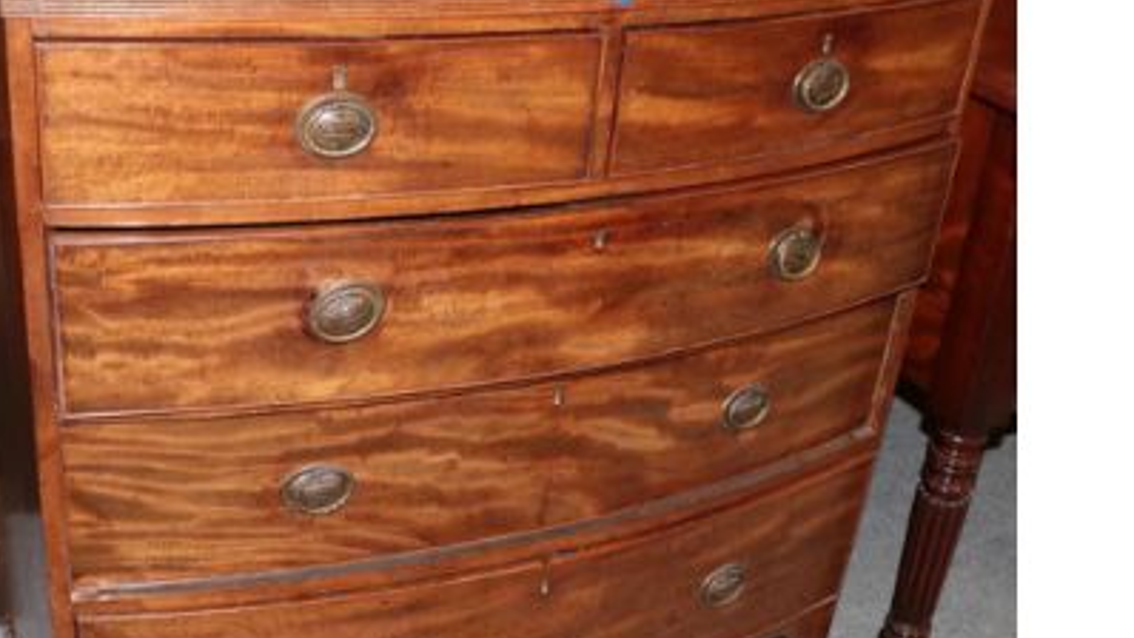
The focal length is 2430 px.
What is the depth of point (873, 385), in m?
2.88
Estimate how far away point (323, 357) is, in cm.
241.0
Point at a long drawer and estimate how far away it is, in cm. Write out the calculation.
Location: (471, 291)
Edge pixels: (61, 343), (933, 232)
Span in pixels = √((933 - 61)² + (343 - 232)²) = 879 px
Real span ≈ 87.9 cm
Distance = focal length × real span / span in pixels = 2430 × 87.9 / 879 = 243.0 cm
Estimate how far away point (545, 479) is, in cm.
262.4
